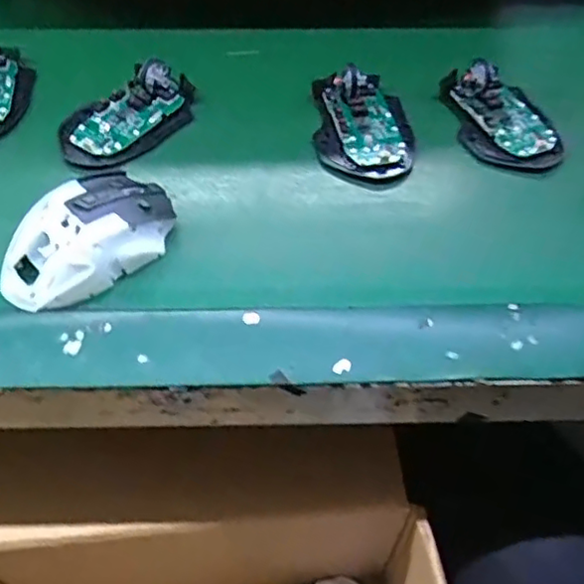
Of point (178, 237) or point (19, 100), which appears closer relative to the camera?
point (178, 237)

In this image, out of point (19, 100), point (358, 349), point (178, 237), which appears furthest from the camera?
point (19, 100)

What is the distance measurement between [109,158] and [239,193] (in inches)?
3.98

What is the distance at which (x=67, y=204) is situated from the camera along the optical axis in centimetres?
39.6

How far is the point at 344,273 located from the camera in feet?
1.34

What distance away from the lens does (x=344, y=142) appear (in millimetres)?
479

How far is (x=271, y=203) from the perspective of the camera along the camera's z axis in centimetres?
45.0

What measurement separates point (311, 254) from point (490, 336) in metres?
0.12

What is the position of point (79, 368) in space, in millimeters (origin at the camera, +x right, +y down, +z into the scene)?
(-120, 44, 364)

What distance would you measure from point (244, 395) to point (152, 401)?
0.05 meters

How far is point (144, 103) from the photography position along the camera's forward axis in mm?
500

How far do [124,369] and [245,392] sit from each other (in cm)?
7.0

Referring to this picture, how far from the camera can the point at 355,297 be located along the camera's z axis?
0.40 metres

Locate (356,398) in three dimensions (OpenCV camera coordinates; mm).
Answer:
(38, 63, 373)

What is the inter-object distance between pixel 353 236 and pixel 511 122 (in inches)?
6.57

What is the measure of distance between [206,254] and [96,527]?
20.6 cm

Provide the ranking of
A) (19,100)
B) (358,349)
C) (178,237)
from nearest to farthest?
(358,349)
(178,237)
(19,100)

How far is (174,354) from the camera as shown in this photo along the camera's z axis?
1.211ft

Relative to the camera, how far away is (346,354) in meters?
0.37

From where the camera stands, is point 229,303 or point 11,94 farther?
point 11,94

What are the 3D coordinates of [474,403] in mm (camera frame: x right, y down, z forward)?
(109, 67, 376)

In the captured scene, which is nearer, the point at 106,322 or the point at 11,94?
the point at 106,322

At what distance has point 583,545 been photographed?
0.46 meters
